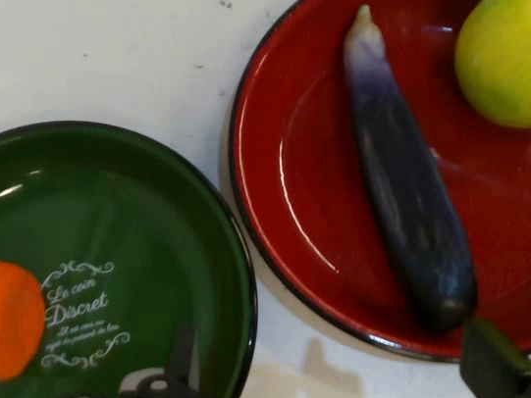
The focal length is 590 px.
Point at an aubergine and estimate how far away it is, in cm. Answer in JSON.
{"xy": [420, 227], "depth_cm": 32.1}
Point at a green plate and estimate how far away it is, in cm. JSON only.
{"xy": [131, 242], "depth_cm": 36.9}
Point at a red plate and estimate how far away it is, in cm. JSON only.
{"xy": [302, 203], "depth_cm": 36.9}
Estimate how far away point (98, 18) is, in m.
0.413
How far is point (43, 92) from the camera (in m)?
0.402
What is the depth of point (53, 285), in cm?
36.6
